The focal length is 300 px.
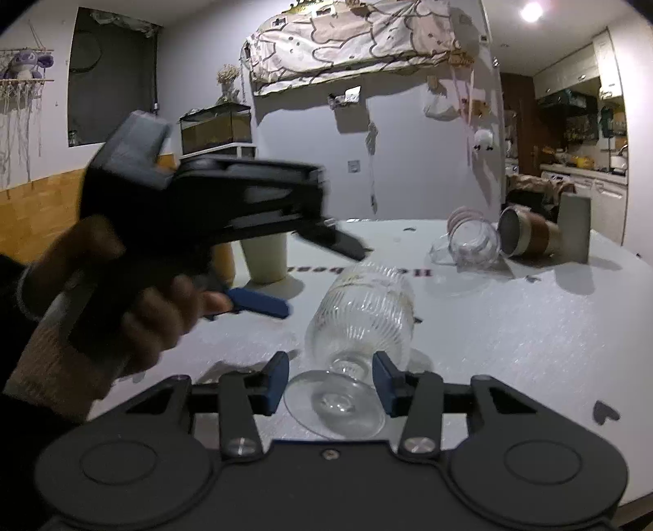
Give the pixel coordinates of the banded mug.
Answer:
(469,241)

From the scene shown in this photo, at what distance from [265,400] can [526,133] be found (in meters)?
3.667

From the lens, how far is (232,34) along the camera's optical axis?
1104 mm

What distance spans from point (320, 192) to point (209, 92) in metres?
1.595

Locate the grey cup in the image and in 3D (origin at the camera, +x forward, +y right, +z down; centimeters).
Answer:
(576, 227), at (38.6, 40.9, -9.6)

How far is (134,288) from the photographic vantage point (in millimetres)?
123

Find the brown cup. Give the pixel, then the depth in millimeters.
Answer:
(531, 237), 396 millimeters

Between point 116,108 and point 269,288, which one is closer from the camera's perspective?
point 269,288

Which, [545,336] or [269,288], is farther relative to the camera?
[269,288]

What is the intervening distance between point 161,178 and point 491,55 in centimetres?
143.7

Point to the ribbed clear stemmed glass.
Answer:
(359, 327)

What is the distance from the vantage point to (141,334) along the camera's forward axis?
12.2cm

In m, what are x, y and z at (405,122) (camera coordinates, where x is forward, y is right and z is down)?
(1.133, 0.302, -0.682)

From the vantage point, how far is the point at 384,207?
4.280ft

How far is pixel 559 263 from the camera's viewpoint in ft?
1.299

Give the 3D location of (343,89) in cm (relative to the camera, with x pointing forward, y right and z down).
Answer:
(112.4, 4.1, -84.4)

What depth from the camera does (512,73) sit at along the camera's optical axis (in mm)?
2303

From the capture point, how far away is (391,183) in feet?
4.121

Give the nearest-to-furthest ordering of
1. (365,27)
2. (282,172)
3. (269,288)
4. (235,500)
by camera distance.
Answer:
(235,500), (282,172), (269,288), (365,27)

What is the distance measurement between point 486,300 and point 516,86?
3.506m

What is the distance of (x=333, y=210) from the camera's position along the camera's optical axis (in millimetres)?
1369
